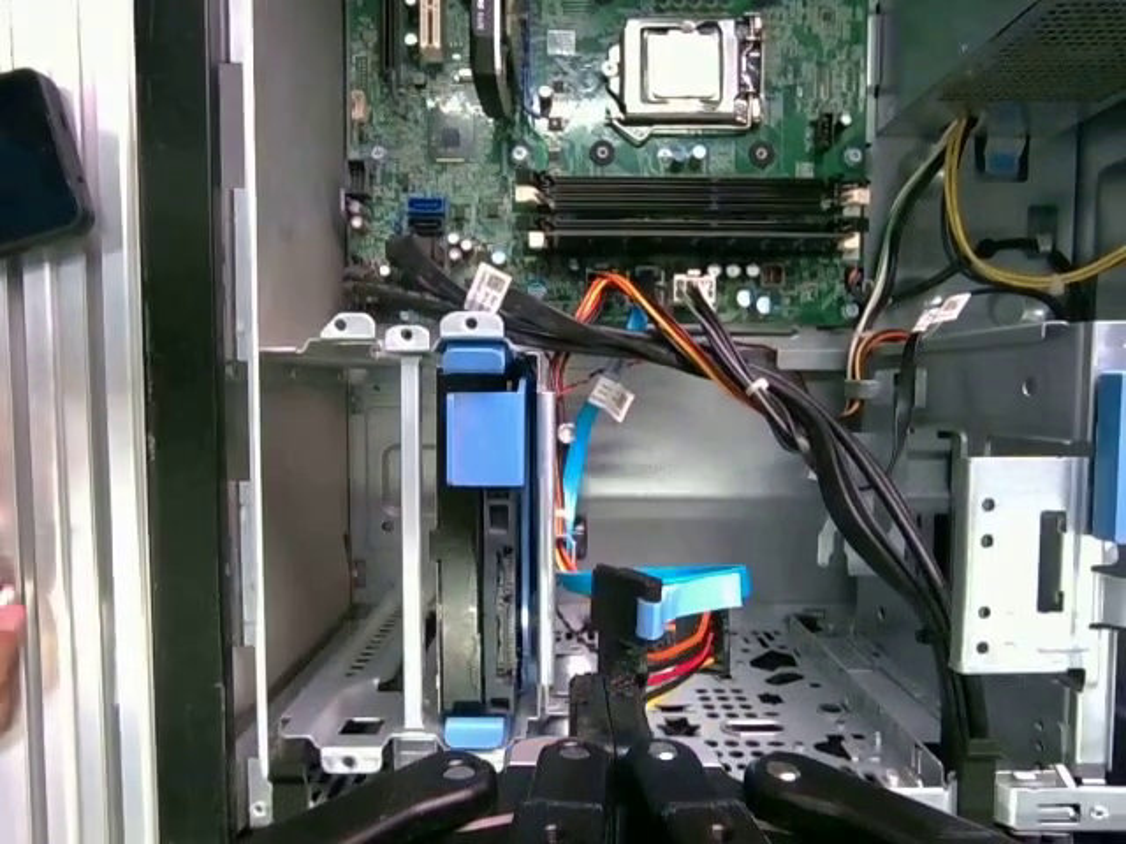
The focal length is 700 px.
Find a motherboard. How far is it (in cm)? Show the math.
Location: (671, 145)
Edges: (349, 164), (866, 164)
Span in pixels = 866 − 349 = 517 px
True span ≈ 24.1 cm
Depth = focal length × true span ÷ span in pixels = 700 × 24.1 ÷ 517 = 32.6 cm
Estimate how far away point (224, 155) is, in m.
0.177
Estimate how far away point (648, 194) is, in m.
0.320
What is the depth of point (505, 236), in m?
0.327
